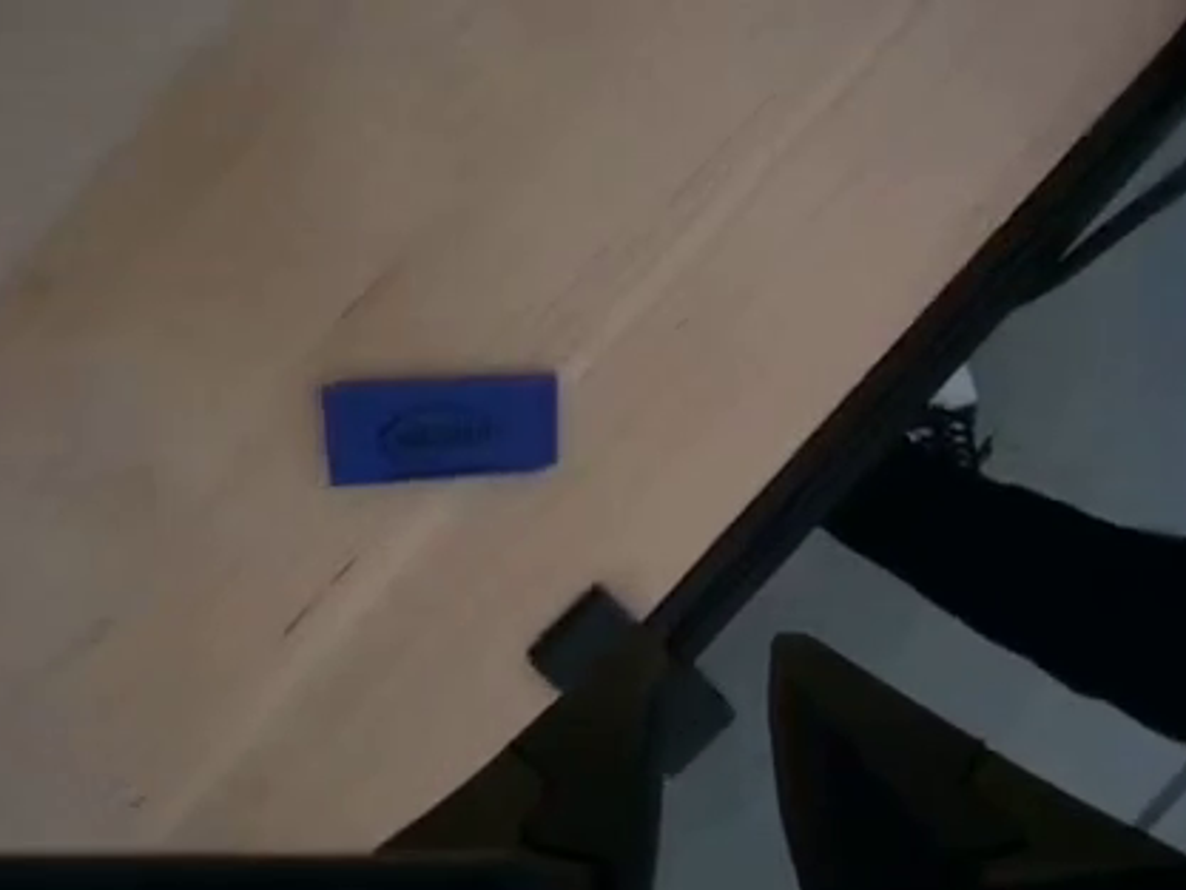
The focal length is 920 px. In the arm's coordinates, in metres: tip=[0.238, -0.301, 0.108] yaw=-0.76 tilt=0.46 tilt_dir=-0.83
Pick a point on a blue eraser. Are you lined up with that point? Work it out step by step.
Blue eraser: at (462, 425)
Going straight down, the gripper lands at: (475, 446)
Offset right in the picture ≈ -0.003 m
Offset up in the picture ≈ 0.006 m
Picture right, in the arm's axes = (cos(yaw), sin(yaw)) = (cos(-0.76), sin(-0.76)) = (0.725, -0.689)
Picture up, in the arm's axes = (-sin(yaw), cos(yaw)) = (0.689, 0.725)
Move = offset right × picture right + offset up × picture up = -0.003 × (0.725, -0.689) + 0.006 × (0.689, 0.725) = (0.002, 0.006) m
Goal = tip + move = (0.238, -0.301) + (0.002, 0.006) = (0.240, -0.295) m
Distance to move = √(0.002² + 0.006²) = 0.006 m
Lined up (within 0.02 m)? 0.006 < 0.02, so yes
